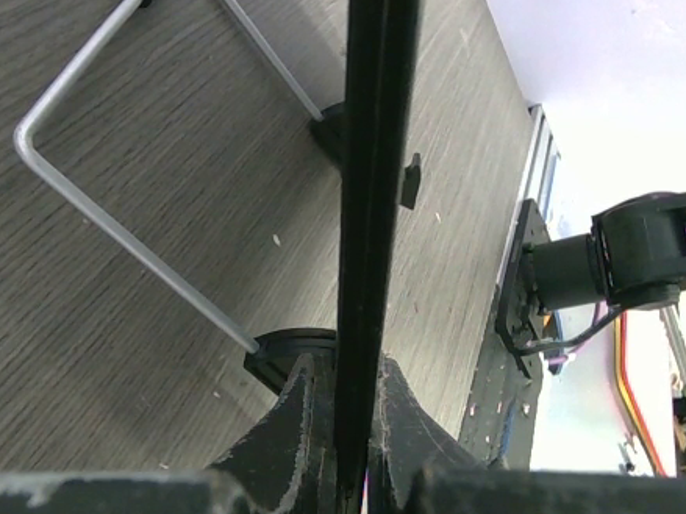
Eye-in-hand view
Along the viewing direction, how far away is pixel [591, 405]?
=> 68.5 cm from the camera.
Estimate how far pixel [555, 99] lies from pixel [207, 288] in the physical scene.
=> Best guess: 64.4 cm.
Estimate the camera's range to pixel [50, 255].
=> It's about 18.4 cm away.
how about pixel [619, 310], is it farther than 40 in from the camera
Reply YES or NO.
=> NO
